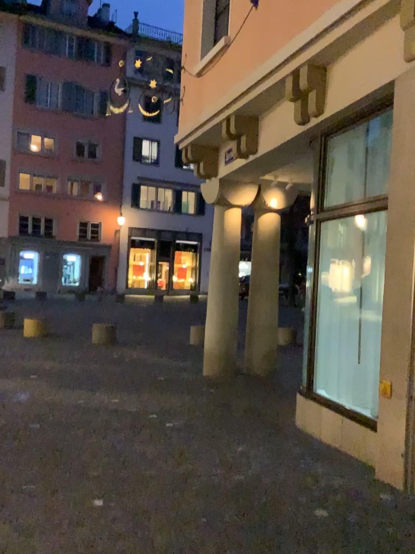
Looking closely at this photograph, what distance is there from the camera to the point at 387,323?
430 centimetres

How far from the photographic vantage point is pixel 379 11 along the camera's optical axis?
4.54 meters

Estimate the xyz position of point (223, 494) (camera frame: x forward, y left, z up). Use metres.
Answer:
(4.00, -0.10, -1.36)

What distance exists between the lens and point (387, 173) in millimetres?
4490

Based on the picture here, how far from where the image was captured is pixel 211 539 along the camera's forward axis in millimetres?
3282

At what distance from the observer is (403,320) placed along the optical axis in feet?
13.8

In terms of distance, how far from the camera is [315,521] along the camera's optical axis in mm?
3547

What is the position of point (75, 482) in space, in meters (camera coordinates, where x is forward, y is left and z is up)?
(4.16, 0.85, -1.33)

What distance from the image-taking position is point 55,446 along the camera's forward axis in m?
4.99

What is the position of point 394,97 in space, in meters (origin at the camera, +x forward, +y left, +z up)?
(4.42, -1.30, 1.25)

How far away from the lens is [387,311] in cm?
431

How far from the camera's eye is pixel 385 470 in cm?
429
